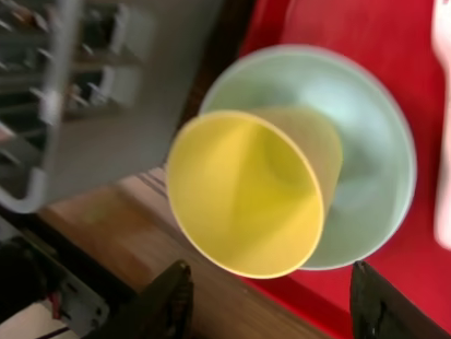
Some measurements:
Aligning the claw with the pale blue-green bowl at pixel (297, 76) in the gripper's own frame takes 0.014 meters right and 0.025 meters up.
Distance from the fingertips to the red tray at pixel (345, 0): 0.161 meters.
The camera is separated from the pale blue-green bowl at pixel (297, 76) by 0.198 meters.
